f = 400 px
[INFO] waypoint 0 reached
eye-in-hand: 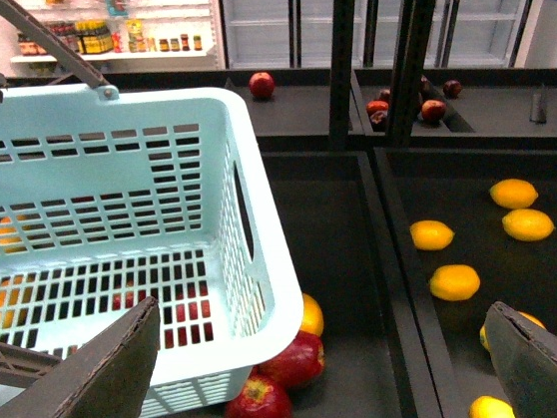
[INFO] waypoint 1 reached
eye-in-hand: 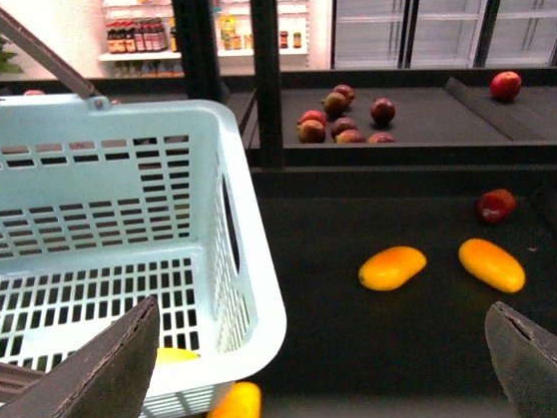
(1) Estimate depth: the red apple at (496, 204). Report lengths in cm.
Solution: about 77 centimeters
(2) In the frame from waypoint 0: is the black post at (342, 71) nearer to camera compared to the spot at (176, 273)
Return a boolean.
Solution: false
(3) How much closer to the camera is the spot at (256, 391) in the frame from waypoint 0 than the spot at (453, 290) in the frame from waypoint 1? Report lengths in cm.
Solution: 22 centimeters
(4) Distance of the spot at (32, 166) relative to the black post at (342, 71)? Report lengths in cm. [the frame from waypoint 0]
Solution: about 65 centimeters
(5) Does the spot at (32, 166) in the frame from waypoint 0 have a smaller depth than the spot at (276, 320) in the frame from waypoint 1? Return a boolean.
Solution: false
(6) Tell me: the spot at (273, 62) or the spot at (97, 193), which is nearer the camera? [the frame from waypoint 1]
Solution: the spot at (97, 193)
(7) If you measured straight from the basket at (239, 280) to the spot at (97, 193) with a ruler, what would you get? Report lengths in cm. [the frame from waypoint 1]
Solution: about 22 centimeters
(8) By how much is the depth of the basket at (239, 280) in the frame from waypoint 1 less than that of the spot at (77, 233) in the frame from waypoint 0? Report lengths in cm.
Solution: 17 centimeters
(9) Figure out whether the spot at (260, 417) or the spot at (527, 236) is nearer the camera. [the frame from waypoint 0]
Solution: the spot at (260, 417)
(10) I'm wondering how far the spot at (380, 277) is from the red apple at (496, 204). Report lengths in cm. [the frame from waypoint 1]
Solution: about 32 centimeters
